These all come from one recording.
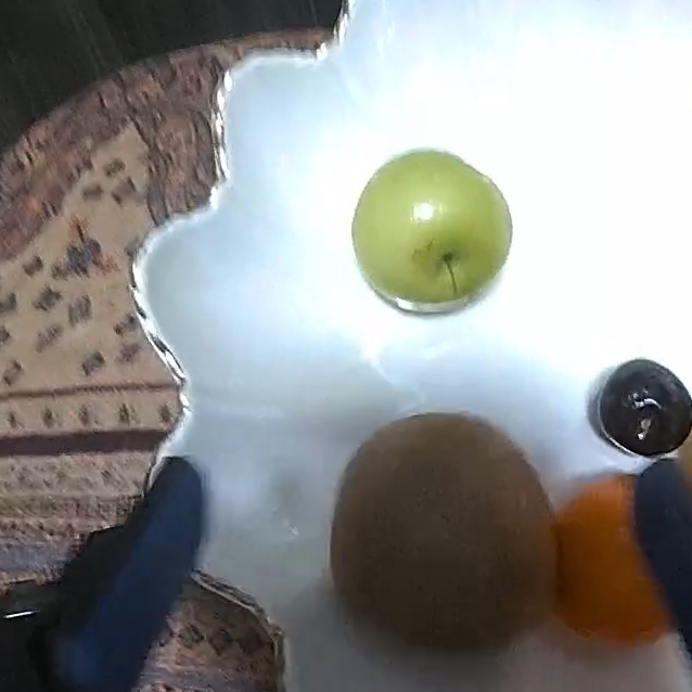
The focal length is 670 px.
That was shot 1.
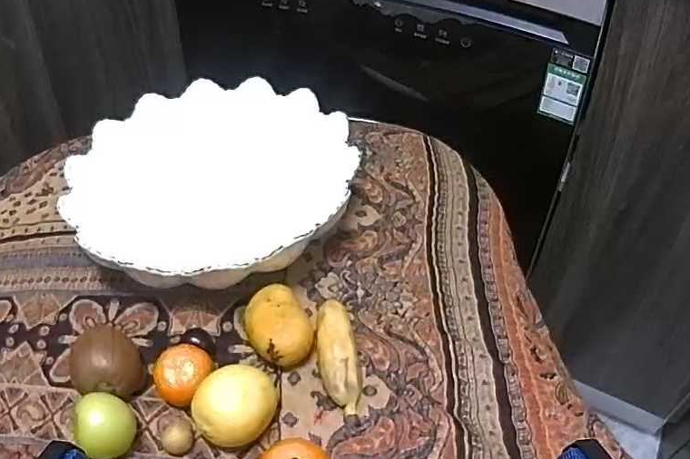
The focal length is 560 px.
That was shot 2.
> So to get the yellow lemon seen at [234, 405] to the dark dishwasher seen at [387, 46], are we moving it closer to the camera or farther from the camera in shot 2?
farther
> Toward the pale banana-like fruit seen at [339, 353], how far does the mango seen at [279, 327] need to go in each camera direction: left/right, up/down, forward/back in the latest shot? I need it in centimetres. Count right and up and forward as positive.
+4.4, -1.9, -0.5
